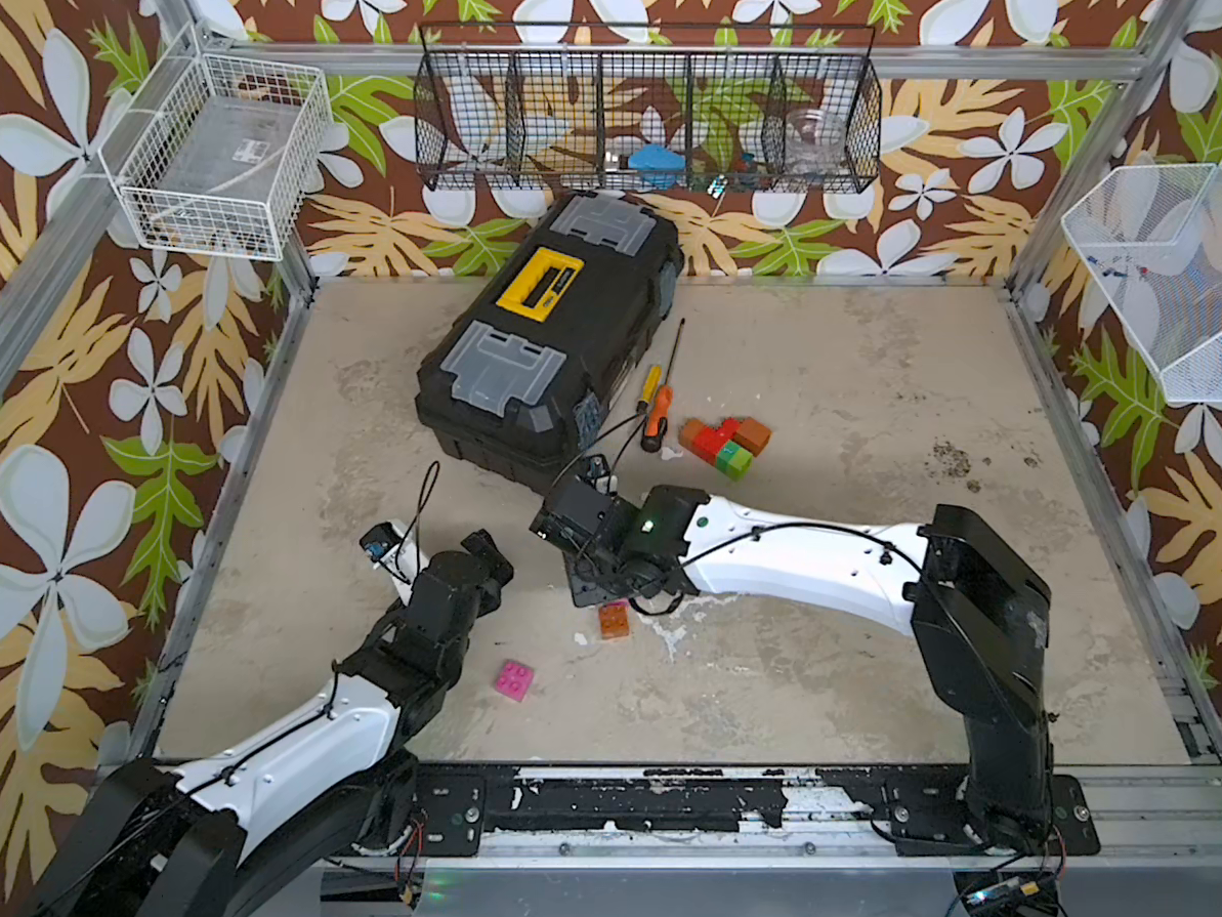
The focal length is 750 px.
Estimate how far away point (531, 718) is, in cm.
81.8
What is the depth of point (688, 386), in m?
1.095
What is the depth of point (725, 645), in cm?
86.6
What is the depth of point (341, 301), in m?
1.233
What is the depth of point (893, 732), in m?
0.810
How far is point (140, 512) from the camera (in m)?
0.856
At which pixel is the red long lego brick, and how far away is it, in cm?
(710, 441), 102.4 cm
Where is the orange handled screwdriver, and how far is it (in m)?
(660, 408), 1.057 m
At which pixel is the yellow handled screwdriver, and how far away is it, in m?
(652, 379), 1.092 m
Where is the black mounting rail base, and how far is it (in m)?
(914, 815), 0.754 m
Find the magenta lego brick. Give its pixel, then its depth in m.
(513, 679), 0.825 m
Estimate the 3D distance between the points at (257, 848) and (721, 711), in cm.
48.4
